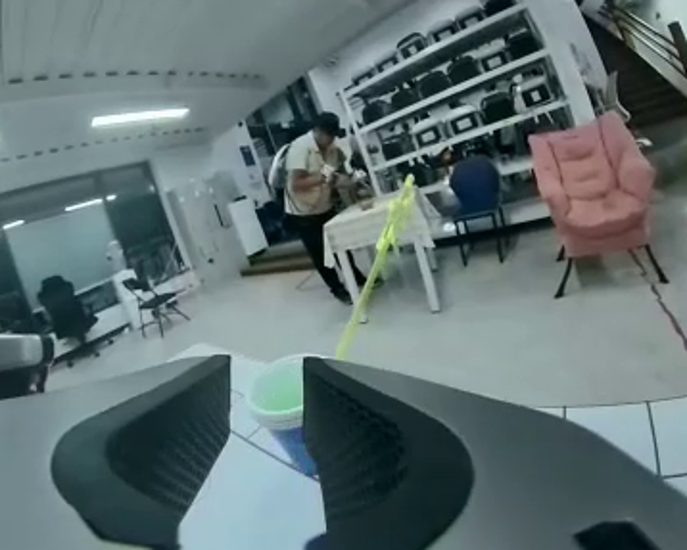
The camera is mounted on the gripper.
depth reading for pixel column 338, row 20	9 ft
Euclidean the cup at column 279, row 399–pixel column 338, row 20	13 ft
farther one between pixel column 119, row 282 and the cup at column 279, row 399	Pixel column 119, row 282
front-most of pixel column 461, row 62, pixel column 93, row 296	Pixel column 461, row 62
